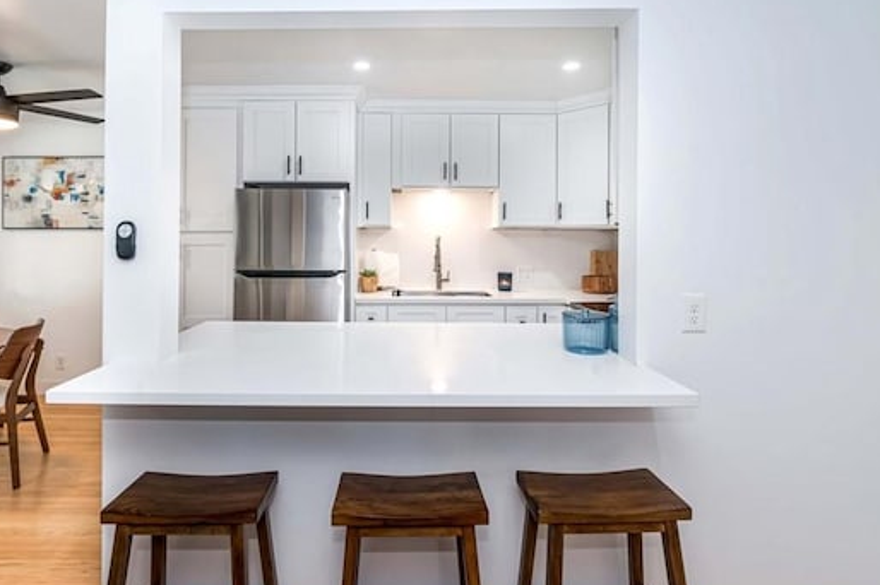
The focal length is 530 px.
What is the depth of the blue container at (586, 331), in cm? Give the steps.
Opposite edges: (562, 330), (609, 331)
Actual size ≈ 15.5 cm
Size in pixels = sqrt((609 - 562)^2 + (331 - 330)^2) = 47 px
Distance from the camera = focal length * actual size / size in pixels = 530 * 15.5 / 47 = 174.8 cm
